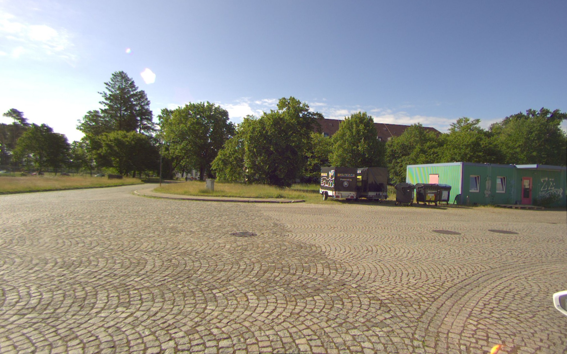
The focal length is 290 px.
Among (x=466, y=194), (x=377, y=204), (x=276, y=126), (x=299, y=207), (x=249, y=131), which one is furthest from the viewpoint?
(x=276, y=126)

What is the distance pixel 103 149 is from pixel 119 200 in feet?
183

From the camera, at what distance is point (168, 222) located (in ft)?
29.0

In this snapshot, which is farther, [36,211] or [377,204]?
[377,204]

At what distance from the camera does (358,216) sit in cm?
1175

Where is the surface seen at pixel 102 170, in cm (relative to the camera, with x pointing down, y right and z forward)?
(-210, -4396, 6963)

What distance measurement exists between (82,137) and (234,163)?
1774 inches

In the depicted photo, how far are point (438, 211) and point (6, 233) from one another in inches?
648

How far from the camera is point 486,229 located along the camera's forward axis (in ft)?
32.0

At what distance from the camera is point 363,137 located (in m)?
47.3

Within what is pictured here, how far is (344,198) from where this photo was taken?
2095 centimetres

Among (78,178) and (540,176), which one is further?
(78,178)

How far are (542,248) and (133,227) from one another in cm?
1055

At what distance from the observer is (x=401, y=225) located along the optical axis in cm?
1001

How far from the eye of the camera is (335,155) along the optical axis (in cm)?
4676

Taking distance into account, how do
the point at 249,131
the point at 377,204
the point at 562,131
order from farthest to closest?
1. the point at 562,131
2. the point at 249,131
3. the point at 377,204

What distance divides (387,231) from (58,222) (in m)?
9.45

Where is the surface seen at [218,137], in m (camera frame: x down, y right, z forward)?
(-8.81, -14.52, 63.24)

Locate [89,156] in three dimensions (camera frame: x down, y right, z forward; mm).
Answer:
(-4769, -42091, 62483)

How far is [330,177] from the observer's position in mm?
20027

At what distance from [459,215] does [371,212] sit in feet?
14.4

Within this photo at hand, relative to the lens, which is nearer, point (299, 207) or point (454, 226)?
point (454, 226)

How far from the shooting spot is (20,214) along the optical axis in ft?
30.2
